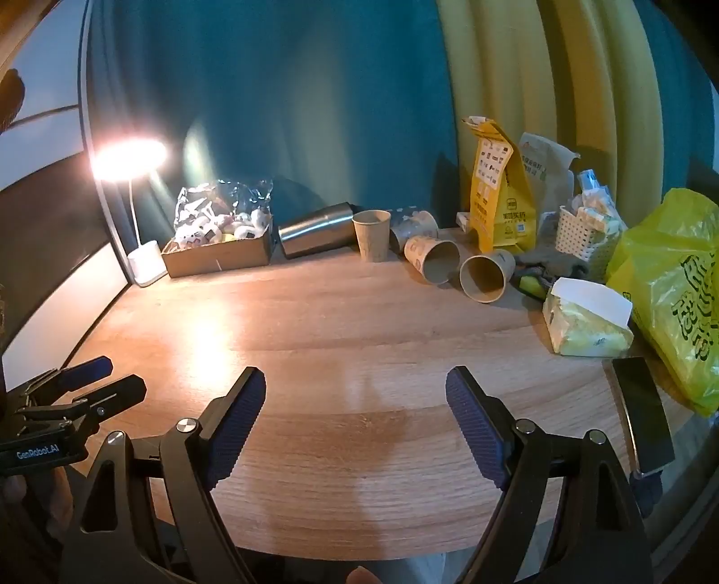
camera depth of the spot at column 250, row 88 (metres):
0.423
distance the spot at column 468, row 232 to the spot at column 250, row 88 (metres):
0.573
the spot at column 415, row 184 distance from lens (metres):
0.577
the spot at column 325, row 163 z-depth (metres):
0.550
depth of the spot at column 534, row 348 (metres):
0.294
